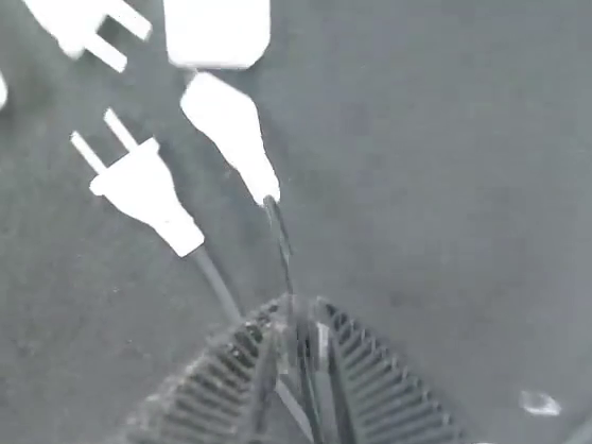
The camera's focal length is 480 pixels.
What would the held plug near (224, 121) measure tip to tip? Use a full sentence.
Based on the photo, the length of the held plug near (224, 121) is estimated at 4.8 cm.
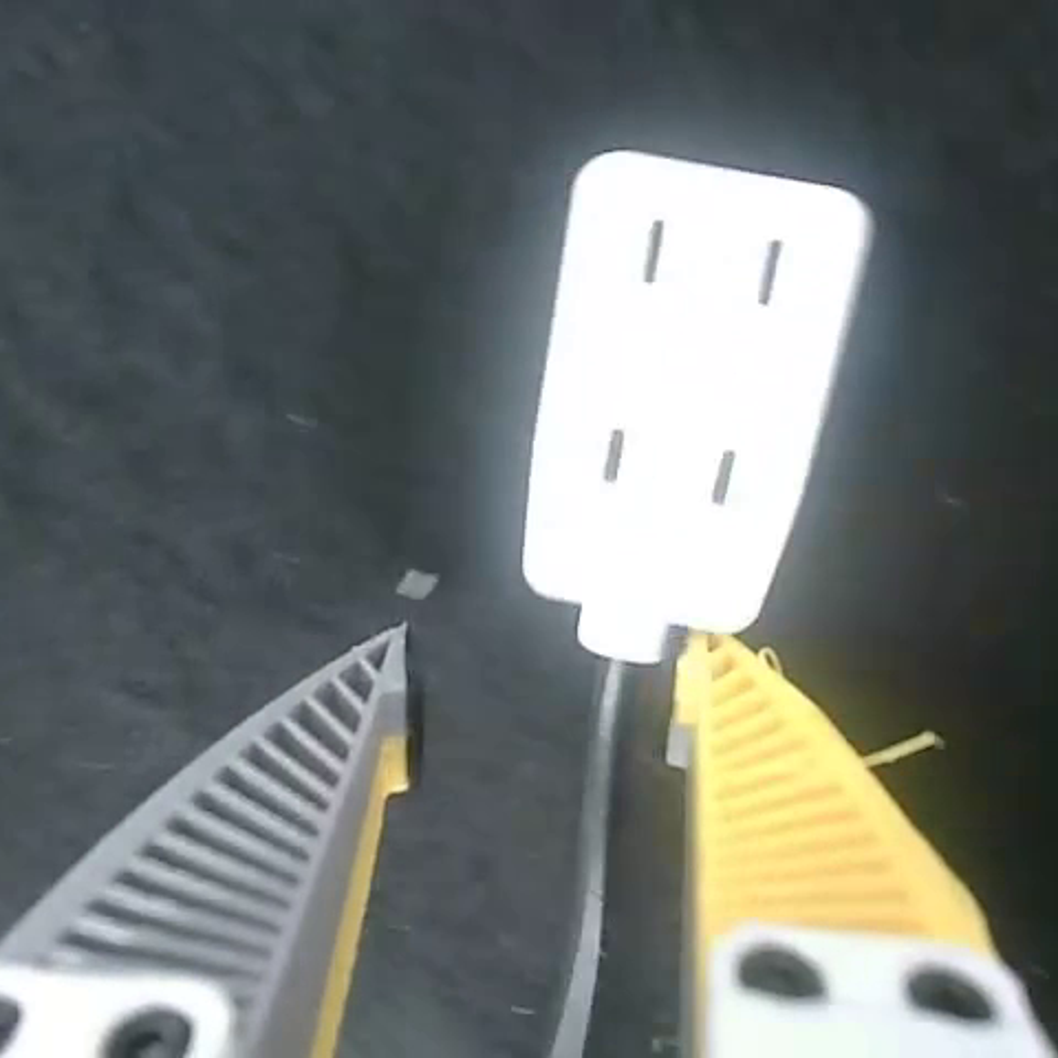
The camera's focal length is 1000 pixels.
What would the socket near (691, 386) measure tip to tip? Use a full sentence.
Based on the photo, the length of the socket near (691, 386) is estimated at 5.6 cm.
